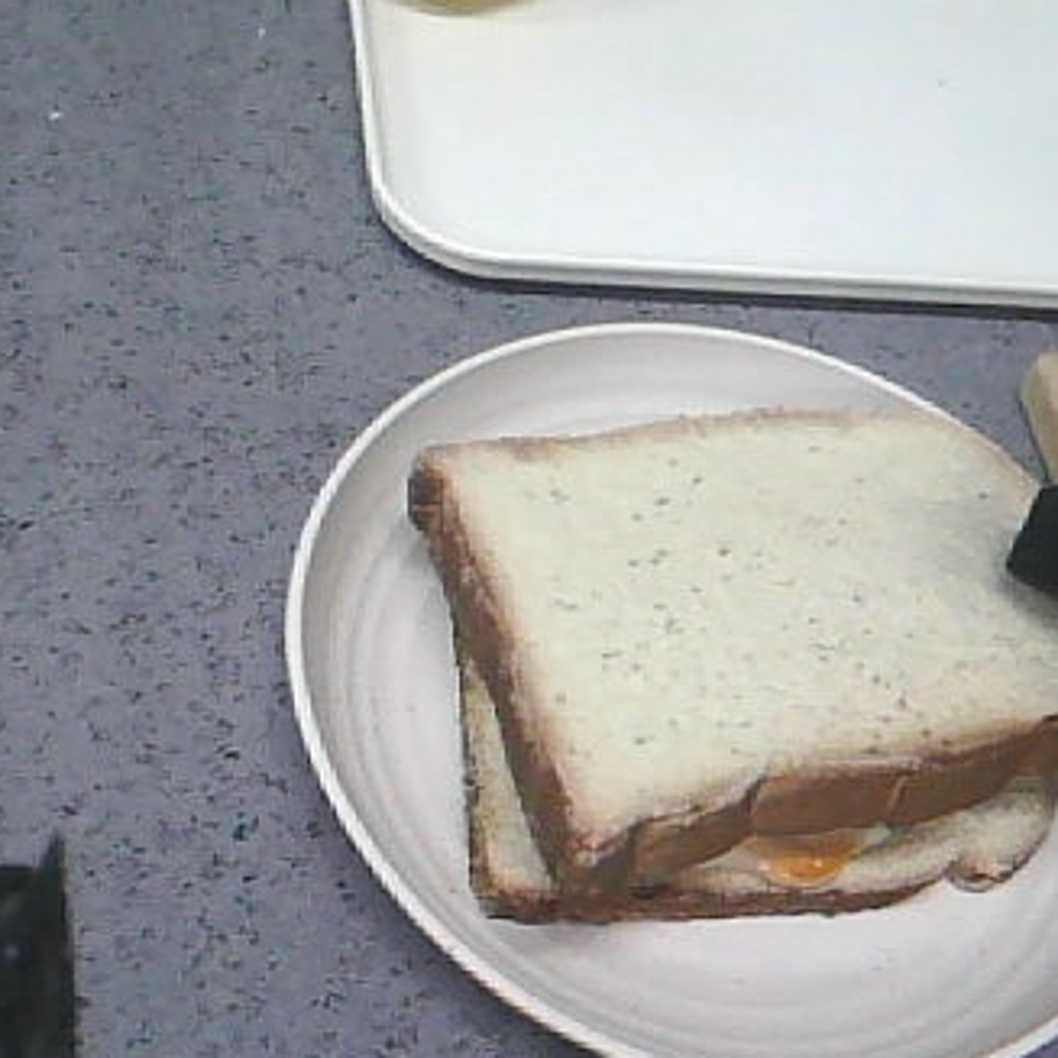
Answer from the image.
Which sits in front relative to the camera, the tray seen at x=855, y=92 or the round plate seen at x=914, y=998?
the round plate
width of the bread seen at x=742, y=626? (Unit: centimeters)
~11.6 cm
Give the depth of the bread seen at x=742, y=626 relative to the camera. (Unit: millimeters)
~315 mm
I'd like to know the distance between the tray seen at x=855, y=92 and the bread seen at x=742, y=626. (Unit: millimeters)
~278 mm
